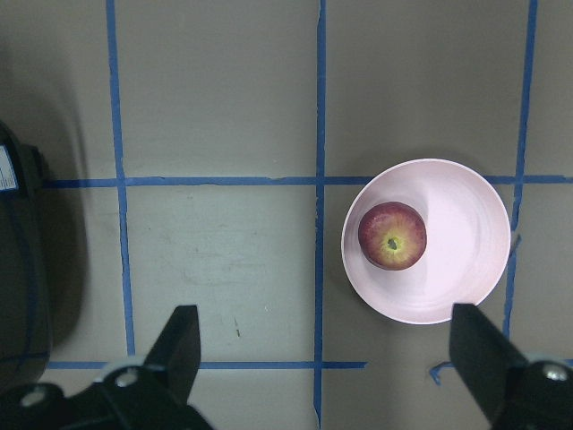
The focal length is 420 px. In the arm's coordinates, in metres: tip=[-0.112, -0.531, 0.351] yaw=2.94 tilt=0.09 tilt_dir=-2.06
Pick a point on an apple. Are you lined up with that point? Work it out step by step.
Apple: at (392, 239)
Spot straight below the gripper: (303, 209)
Offset right in the image ≈ 0.092 m
Offset up in the image ≈ -0.024 m
Image right, in the arm's axes = (cos(yaw), sin(yaw)) = (cos(2.94), sin(2.94)) = (-0.980, 0.200)
Image up, in the arm's axes = (-sin(yaw), cos(yaw)) = (-0.200, -0.980)
Move = offset right · image right + offset up · image up = 0.092 · (-0.980, 0.200) + (-0.024) · (-0.200, -0.980) = (-0.085, 0.042) m
New position = tip + move = (-0.112, -0.531) + (-0.085, 0.042) = (-0.197, -0.489) m
Distance to move = √((-0.085)² + 0.042²) = 0.095 m
Lined up (within 0.02 m)? 0.095 ≥ 0.02, so no
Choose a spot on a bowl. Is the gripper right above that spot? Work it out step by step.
Bowl: at (462, 263)
Spot straight below the gripper: (303, 209)
Offset right in the image ≈ 0.193 m
Offset up in the image ≈ -0.068 m
Image right, in the arm's axes = (cos(yaw), sin(yaw)) = (cos(2.94), sin(2.94)) = (-0.980, 0.200)
Image up, in the arm's axes = (-sin(yaw), cos(yaw)) = (-0.200, -0.980)
Move = offset right · image right + offset up · image up = 0.193 · (-0.980, 0.200) + (-0.068) · (-0.200, -0.980) = (-0.176, 0.105) m
New position = tip + move = (-0.112, -0.531) + (-0.176, 0.105) = (-0.288, -0.426) m
Distance to move = √((-0.176)² + 0.105²) = 0.205 m
Lined up (within 0.02 m)? 0.205 ≥ 0.02, so no
